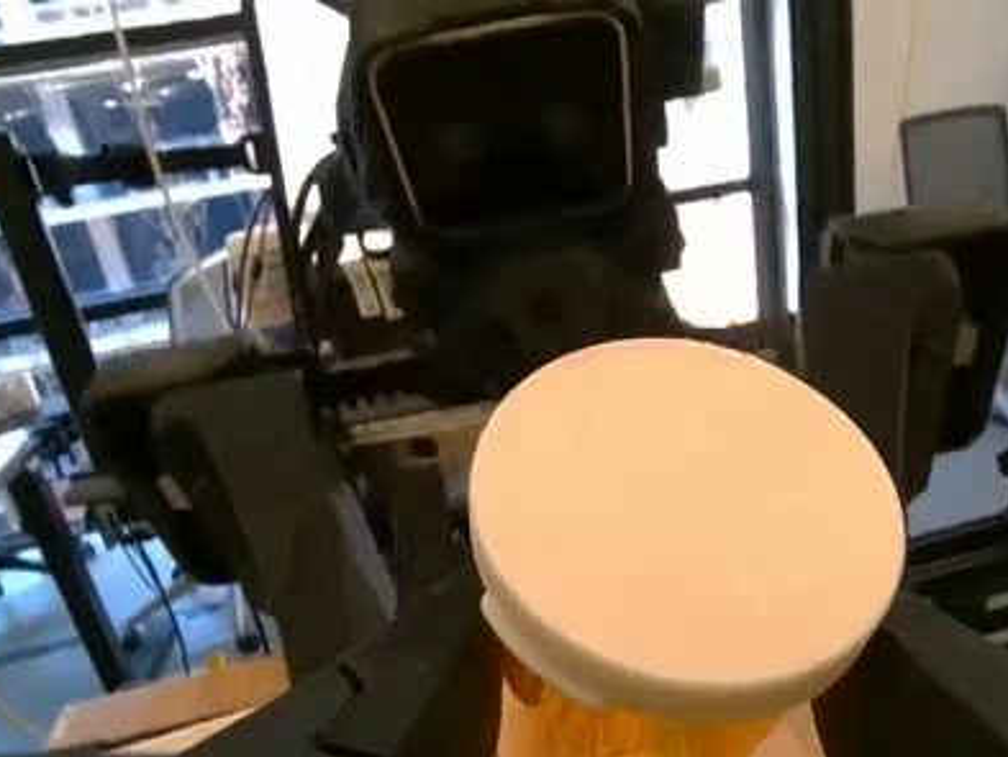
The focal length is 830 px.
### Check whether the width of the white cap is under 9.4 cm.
yes

